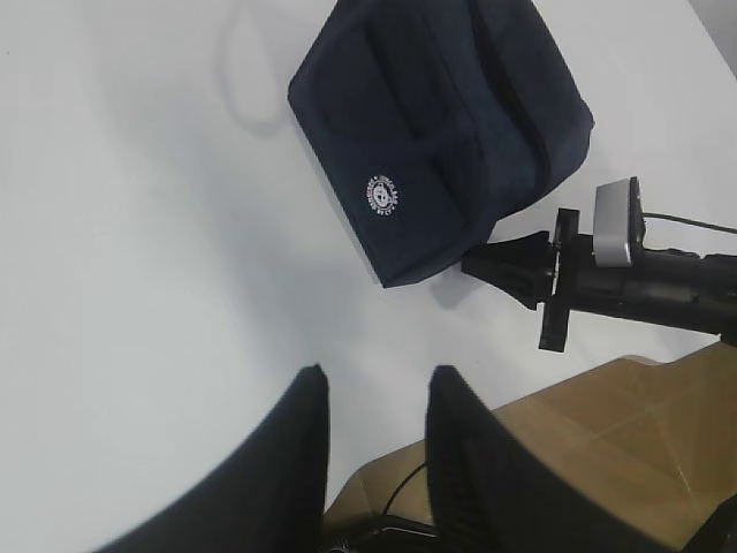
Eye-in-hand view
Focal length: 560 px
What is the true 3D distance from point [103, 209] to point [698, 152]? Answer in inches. 29in.
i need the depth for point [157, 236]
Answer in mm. 469mm.
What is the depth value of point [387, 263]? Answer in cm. 50cm.
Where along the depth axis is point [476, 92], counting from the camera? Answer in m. 0.37m.
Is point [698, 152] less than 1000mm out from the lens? Yes.
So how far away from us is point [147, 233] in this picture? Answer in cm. 47cm.
